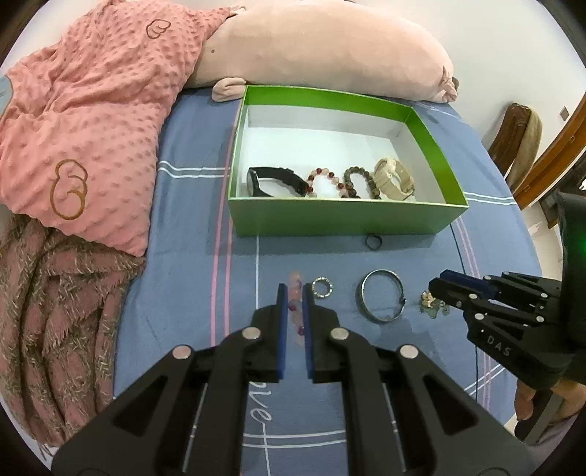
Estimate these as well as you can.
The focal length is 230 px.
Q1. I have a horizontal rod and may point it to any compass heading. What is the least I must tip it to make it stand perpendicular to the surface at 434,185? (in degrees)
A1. About 8 degrees

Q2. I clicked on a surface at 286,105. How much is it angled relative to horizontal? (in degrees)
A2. About 86 degrees

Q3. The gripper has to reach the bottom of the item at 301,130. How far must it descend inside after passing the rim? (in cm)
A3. About 7.0 centimetres

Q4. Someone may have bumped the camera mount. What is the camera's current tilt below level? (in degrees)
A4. About 64 degrees

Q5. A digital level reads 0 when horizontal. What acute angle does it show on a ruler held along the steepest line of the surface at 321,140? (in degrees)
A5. About 0 degrees

